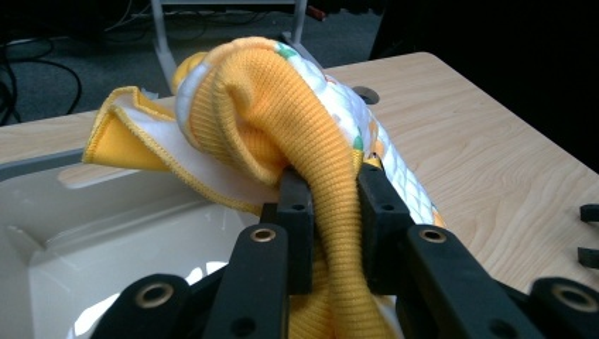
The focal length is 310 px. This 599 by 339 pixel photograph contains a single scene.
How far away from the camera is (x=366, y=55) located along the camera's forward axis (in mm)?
2001

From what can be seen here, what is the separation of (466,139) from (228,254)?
1.304 feet

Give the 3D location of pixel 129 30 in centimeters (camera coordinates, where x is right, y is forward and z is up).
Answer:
(-93.9, 167.5, 76.9)

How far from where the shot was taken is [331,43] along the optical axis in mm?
2024

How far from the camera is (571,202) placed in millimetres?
423

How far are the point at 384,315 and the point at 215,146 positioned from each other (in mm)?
68

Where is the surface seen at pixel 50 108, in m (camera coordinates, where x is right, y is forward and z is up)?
(-1.018, 1.239, 0.252)

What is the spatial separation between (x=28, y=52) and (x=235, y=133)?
1.887 m

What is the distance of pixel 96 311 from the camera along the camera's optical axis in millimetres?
237

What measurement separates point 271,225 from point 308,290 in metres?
0.021

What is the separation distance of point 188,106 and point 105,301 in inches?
8.99

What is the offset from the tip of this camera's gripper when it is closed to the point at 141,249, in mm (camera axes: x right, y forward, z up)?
(-151, 160, -64)

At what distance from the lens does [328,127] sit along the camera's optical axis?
9.0 centimetres

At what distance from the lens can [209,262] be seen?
27.9 cm

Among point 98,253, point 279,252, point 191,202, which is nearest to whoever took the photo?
point 279,252

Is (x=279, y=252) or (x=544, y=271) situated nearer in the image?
(x=279, y=252)

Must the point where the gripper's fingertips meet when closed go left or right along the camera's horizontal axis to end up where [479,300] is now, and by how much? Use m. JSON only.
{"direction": "right", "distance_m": 0.021}

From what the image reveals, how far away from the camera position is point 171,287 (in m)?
0.058

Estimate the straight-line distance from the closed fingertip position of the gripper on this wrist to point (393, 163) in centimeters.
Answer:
4.8

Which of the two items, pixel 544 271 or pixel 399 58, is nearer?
pixel 544 271

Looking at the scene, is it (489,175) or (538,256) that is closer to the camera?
(538,256)

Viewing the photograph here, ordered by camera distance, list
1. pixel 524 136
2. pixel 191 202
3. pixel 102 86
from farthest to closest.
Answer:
1. pixel 102 86
2. pixel 524 136
3. pixel 191 202

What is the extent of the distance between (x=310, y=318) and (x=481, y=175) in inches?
16.69

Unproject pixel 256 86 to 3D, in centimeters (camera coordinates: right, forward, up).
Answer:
(-1.2, 8.8, 2.4)

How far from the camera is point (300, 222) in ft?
0.249

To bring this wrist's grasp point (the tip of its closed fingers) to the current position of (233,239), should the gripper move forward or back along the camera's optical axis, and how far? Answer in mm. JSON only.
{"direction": "forward", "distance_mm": 183}

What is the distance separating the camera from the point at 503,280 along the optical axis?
0.323 meters
